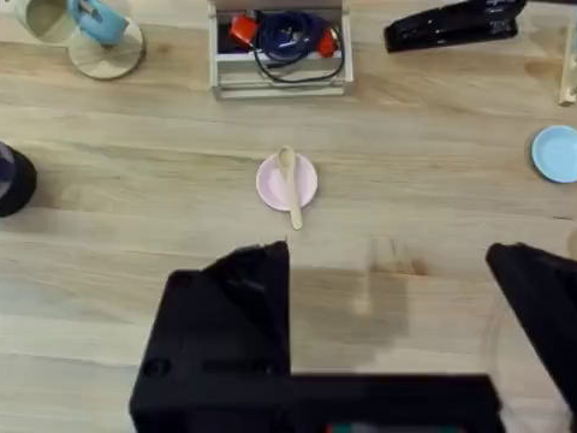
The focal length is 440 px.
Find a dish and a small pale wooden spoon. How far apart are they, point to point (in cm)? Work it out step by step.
Dish: pixel (561, 149), depth ≈ 58.1 cm
Small pale wooden spoon: pixel (286, 155), depth ≈ 57.1 cm
Difference across the image ≈ 36.6 cm
Depth difference = 58.1 − 57.1 = 1.0 cm
Distance = √(difference across the image² + depth difference²) = √(36.6² + 1.0²) = 36.6 cm
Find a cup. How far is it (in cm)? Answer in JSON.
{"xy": [102, 23], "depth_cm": 49.7}
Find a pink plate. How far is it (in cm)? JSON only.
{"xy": [271, 184], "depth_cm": 57.1}
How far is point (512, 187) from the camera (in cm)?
57.7
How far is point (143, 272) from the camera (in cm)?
55.3
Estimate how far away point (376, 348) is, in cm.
53.8
